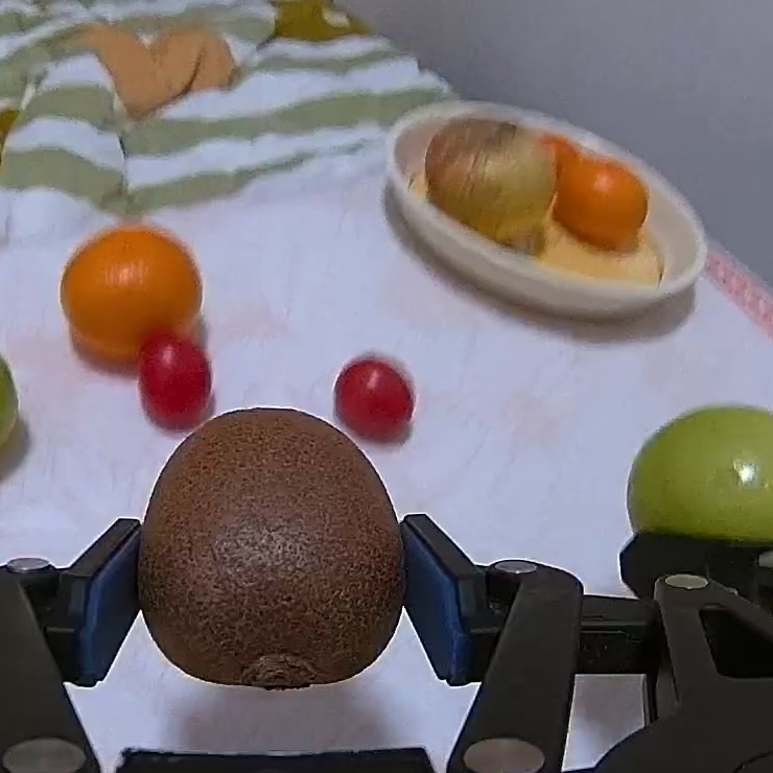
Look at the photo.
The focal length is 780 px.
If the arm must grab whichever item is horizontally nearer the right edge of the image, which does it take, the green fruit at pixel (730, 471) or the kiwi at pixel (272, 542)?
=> the green fruit
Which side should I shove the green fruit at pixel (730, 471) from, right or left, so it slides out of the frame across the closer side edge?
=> left
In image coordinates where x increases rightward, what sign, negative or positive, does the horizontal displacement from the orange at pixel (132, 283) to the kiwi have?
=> positive
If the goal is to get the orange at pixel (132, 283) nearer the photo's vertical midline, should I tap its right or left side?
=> left
